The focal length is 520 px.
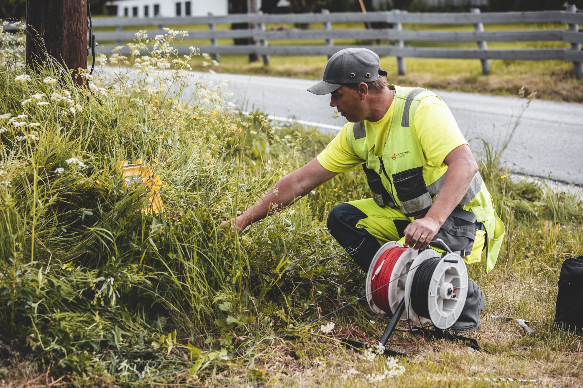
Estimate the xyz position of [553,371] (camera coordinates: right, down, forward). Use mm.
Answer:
(1493, 1016, 2971)

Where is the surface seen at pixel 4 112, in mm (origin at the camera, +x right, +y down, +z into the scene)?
(-2003, -570, 3635)

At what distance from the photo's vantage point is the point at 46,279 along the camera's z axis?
265 centimetres

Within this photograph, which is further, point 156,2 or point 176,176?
point 156,2

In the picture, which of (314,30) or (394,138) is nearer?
(394,138)

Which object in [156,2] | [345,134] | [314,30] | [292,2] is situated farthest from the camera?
[156,2]

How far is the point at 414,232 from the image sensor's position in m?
2.92

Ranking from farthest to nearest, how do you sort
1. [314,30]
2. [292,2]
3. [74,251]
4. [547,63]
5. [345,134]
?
1. [292,2]
2. [314,30]
3. [547,63]
4. [345,134]
5. [74,251]

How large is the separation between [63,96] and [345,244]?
2.13 meters

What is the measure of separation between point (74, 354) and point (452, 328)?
2256 millimetres

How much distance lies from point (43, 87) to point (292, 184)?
78.4 inches

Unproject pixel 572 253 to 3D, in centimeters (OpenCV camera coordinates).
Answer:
(235, 50, 436)

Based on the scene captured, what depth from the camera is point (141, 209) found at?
3.11 m

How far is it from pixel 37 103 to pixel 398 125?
7.36 feet

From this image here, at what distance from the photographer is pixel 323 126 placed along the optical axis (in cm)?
748

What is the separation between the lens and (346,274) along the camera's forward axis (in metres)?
3.83

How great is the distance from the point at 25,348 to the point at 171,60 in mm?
2724

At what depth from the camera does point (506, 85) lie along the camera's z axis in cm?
1069

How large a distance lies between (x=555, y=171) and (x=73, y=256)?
5.21m

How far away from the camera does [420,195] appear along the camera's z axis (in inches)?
134

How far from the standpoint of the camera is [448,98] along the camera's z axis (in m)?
9.71

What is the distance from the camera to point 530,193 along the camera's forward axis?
5492 millimetres

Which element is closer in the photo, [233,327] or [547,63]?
[233,327]
